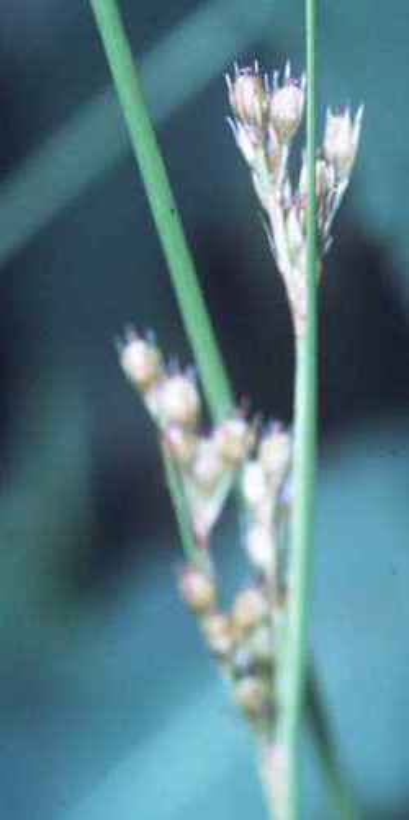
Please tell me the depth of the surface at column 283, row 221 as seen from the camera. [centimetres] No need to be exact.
About 16 centimeters

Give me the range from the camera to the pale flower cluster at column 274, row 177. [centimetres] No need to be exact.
About 16 centimeters

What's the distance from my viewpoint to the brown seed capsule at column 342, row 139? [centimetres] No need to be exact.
About 17 centimeters

